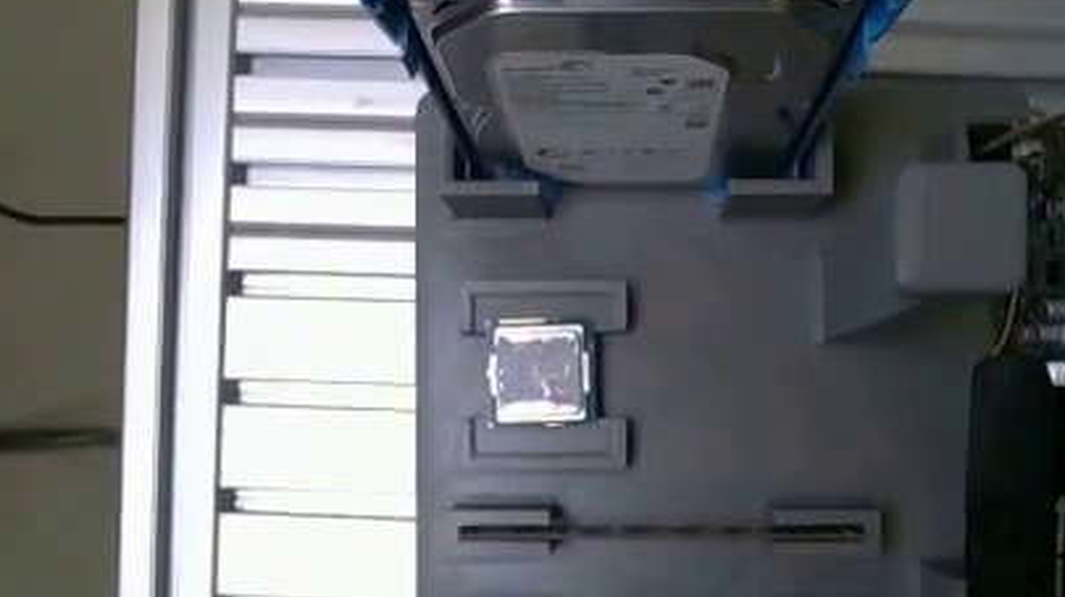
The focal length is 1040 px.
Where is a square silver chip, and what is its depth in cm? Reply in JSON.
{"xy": [537, 356], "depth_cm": 35.4}
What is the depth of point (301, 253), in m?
0.373
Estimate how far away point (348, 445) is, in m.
0.374
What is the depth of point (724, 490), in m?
0.364
